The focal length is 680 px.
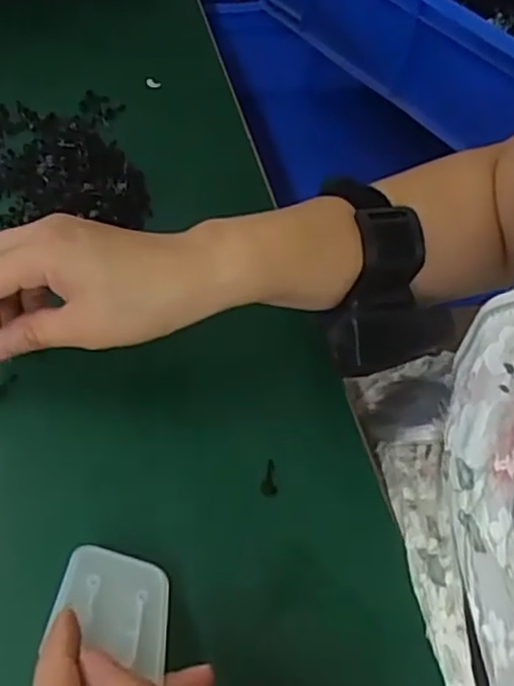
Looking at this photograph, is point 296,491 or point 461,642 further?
point 296,491

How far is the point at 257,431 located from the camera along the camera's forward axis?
0.363m

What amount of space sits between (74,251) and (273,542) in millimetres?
168

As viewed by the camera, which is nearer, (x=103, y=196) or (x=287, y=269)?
(x=287, y=269)

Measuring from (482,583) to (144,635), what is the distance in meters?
0.128

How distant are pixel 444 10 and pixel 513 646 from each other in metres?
0.581

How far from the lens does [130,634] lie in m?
0.272

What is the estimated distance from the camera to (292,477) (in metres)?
0.355

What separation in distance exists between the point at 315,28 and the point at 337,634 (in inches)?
25.38

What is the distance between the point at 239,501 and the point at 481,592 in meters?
0.145

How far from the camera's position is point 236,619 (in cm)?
32.7

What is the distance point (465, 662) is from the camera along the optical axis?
0.306 metres

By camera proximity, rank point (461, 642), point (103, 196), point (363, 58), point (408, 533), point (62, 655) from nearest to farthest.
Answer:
point (62, 655) → point (461, 642) → point (408, 533) → point (103, 196) → point (363, 58)

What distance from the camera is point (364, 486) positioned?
35.4cm

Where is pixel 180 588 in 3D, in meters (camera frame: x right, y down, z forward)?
(-0.036, 0.112, 0.331)

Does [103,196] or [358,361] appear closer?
[358,361]

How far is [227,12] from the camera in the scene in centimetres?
79.1

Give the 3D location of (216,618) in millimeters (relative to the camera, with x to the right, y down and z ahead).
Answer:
(-19, 123, 326)

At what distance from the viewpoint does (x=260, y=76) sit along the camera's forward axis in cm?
87.6

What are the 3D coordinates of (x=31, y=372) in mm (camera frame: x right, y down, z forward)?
(-119, 15, 356)

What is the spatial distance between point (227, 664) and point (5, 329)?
0.181 m

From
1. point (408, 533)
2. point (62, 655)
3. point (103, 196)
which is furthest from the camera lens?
point (103, 196)

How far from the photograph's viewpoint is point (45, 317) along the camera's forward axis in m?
0.320
